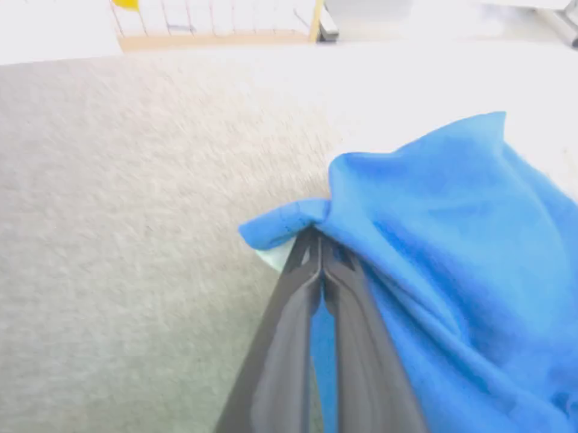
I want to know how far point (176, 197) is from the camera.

6.8 in

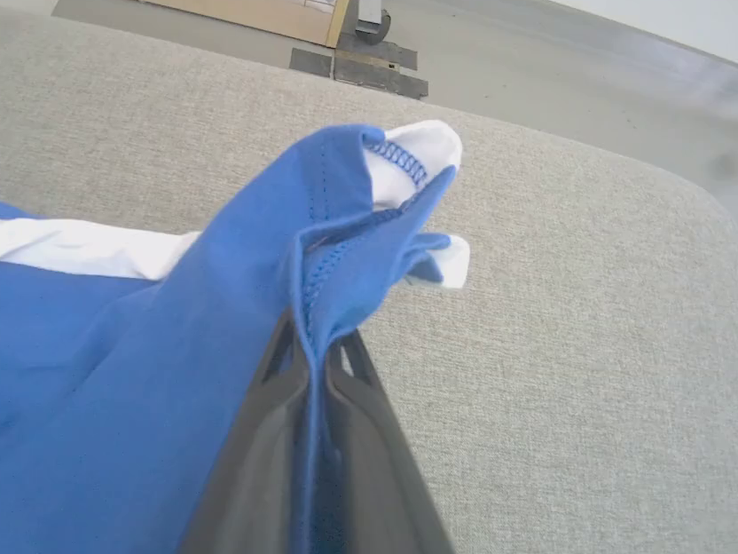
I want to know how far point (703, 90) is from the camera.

41.6 in

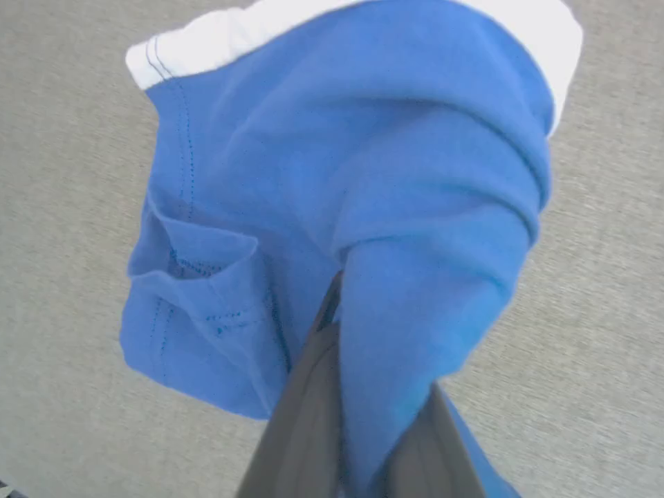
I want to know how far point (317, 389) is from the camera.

2.6 in

